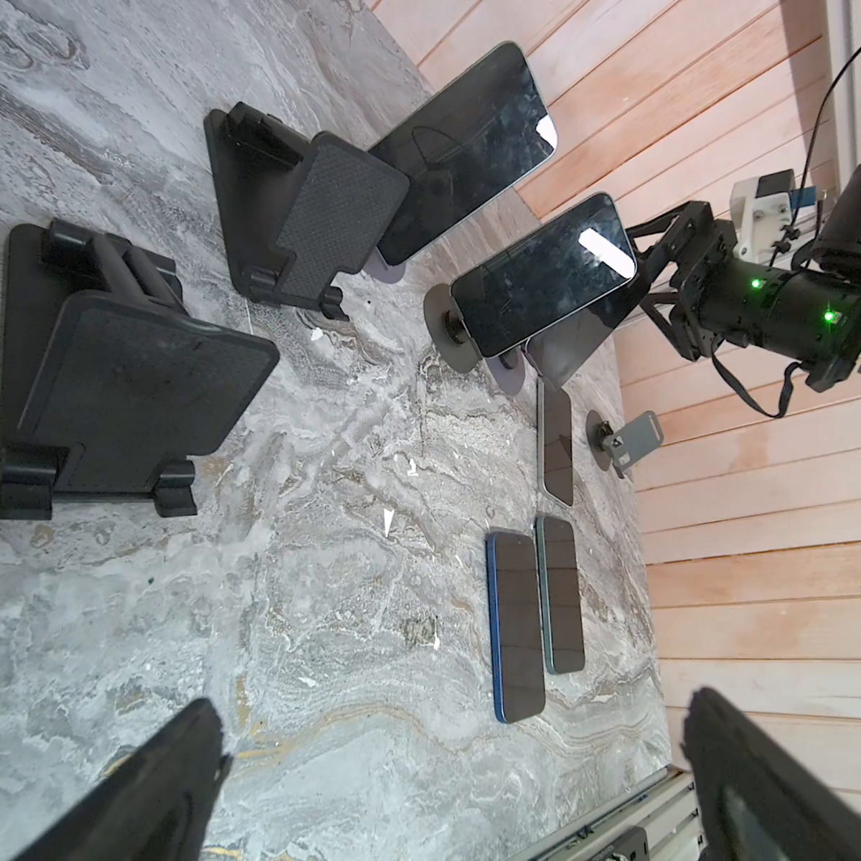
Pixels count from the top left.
Input: If a curtain were drawn across the photo starting from the left edge, would the separate black folding stand near [128, 384] be hidden before the centre is? Answer in JSON.
Output: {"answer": "yes"}
Input: Which side of the image is free of the separate black folding stand near [128, 384], left or right? Answer in JSON.
Output: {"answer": "right"}
